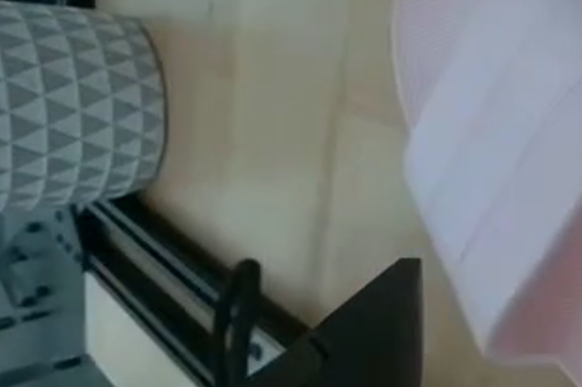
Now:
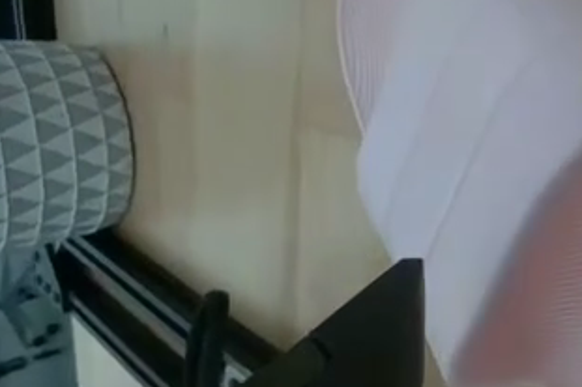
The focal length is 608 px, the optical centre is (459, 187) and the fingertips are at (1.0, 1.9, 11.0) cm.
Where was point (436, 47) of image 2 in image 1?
[495, 51]
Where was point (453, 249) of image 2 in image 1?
[495, 239]
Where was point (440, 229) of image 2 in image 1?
[483, 220]
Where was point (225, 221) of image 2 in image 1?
[255, 194]
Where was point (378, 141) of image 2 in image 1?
[427, 137]
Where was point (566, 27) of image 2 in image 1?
out of view
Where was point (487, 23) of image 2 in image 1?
[544, 34]
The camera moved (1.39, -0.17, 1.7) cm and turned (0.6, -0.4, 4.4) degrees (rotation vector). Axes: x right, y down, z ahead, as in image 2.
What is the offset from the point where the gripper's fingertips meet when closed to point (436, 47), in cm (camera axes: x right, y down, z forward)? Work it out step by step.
Same point in image 1: (495, 51)
Lens distortion: small
With the camera's turn undone = (495, 51) rotated by (-0.6, 0.4, -4.4) degrees = (489, 55)
Shift in x = 489 - 436 = 53 px
Pixels from centre = 489 - 459 = 30 px
Depth = (focal length × move right - pixels from centre × move ahead) / shift = (608 × 1.39 - 30 × 1.7) / 53 = (845.12 - 51) / 53 = 794.12 / 53 = 15.0 cm
Right of the camera = (x - centre x) × depth / focal length = (436 - 459) × 15.0 / 608 = -0.6 cm
Down from the camera = (y - centre y) × depth / focal length = (47 - 187) × 15.0 / 608 = -3.5 cm
From the fingertips = (right, down, depth) - fingertips = (-0.6, -3.5, 15.0) - (1.0, 1.9, 11.0) = (-1.6, -5.4, 4.0) cm
Between the fingers? no
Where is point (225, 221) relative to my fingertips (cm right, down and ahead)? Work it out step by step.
Same point in image 1: (255, 194)
Lens distortion: small
With the camera's turn undone = (255, 194) rotated by (-0.6, 0.4, -4.4) degrees = (261, 216)
Shift in x = 261 - 225 = 36 px
Pixels from centre = 261 - 459 = -198 px
Depth = (focal length × move right - pixels from centre × move ahead) / shift = (608 × 1.39 - (-198) × 1.7) / 36 = (845.12 - (-336.6)) / 36 = 1181.72 / 36 = 32.8 cm
Right of the camera = (x - centre x) × depth / focal length = (225 - 459) × 32.8 / 608 = -12.6 cm
Down from the camera = (y - centre y) × depth / focal length = (221 - 187) × 32.8 / 608 = 1.8 cm
From the fingertips = (right, down, depth) - fingertips = (-12.6, 1.8, 32.8) - (1.0, 1.9, 11.0) = (-13.6, -0.1, 21.8) cm
Between the fingers? no
